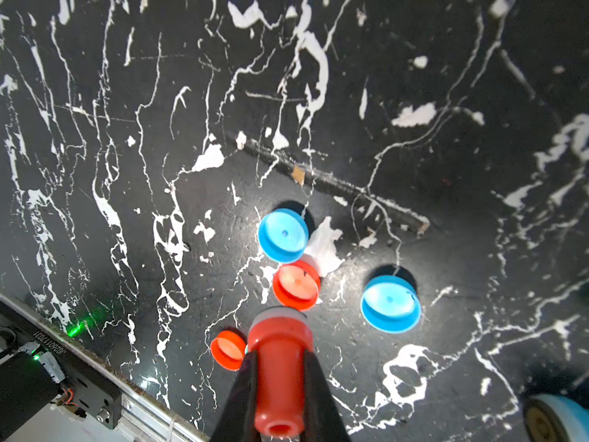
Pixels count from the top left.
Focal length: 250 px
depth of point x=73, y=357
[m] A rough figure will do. 0.26 m
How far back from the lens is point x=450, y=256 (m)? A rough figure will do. 0.11 m
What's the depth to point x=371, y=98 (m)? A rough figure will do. 0.10 m
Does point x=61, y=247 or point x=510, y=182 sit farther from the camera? Point x=61, y=247
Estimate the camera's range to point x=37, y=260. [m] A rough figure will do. 0.23 m
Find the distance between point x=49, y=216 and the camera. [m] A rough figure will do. 0.20 m
